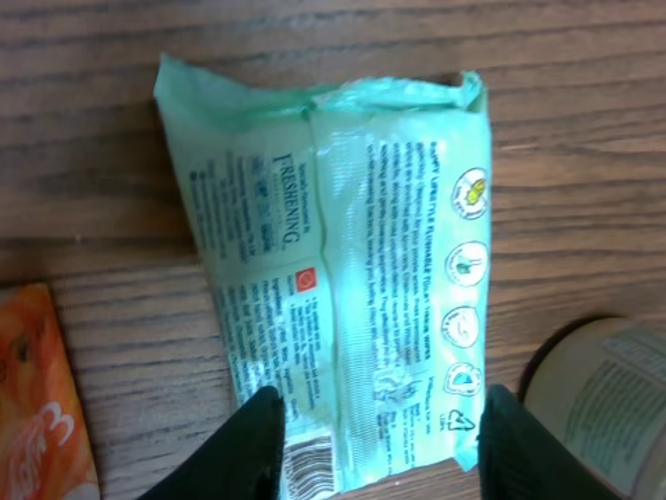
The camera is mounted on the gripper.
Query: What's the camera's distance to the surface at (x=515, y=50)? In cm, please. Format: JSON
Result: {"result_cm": 12.6}
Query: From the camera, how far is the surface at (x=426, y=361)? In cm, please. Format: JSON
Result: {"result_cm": 11.7}
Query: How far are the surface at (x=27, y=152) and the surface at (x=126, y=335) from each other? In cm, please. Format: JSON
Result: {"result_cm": 5.0}
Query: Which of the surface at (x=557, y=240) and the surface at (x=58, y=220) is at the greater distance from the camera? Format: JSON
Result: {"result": "surface at (x=557, y=240)"}
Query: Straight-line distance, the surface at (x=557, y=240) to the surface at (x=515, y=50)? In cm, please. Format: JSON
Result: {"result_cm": 6.3}
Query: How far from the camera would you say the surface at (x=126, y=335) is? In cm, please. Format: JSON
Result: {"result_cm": 12.5}
